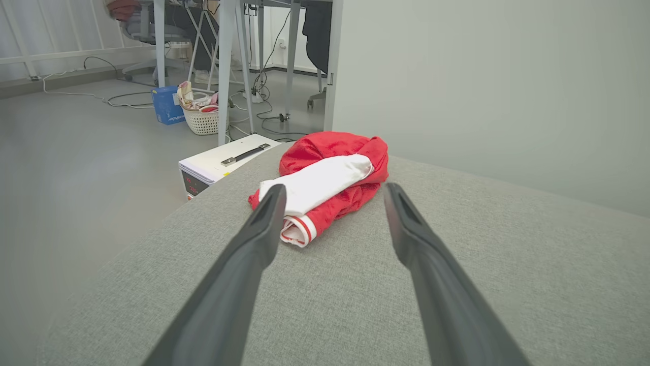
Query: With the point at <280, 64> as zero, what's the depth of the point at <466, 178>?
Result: Approximately -2.614 m
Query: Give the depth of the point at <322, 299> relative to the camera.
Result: Approximately 0.225 m
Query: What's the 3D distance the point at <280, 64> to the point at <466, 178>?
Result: Approximately 3.056 m
